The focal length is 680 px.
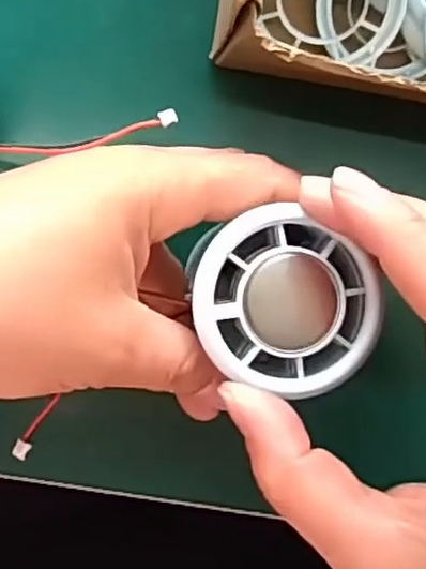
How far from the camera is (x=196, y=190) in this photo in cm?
20.0

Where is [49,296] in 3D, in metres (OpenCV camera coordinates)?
(-0.043, 0.003, 0.179)

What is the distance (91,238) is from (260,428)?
0.072 metres

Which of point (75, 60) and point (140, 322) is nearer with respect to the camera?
point (140, 322)

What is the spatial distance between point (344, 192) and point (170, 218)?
0.051 metres

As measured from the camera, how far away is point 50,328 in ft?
0.594

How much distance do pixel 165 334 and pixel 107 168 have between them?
0.052m

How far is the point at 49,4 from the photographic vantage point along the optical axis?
24.5 centimetres

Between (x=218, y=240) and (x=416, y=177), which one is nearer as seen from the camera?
(x=218, y=240)

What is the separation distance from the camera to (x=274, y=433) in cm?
20.2

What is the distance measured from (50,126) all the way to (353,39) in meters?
0.122

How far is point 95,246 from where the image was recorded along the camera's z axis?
0.184 metres

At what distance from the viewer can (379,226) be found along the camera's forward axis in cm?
17.1

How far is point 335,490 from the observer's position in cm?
19.8

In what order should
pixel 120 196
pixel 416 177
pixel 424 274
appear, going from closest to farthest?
pixel 424 274, pixel 120 196, pixel 416 177

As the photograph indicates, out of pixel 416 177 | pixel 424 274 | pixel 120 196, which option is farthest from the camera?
pixel 416 177

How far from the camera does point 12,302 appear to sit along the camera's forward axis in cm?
17.4

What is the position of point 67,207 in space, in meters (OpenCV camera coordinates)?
(-0.039, -0.021, 0.183)

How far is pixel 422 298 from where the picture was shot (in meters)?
0.168

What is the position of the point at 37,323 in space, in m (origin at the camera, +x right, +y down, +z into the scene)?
(-0.045, 0.010, 0.179)

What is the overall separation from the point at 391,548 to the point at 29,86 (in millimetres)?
190

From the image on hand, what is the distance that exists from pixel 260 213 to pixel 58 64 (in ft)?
0.346
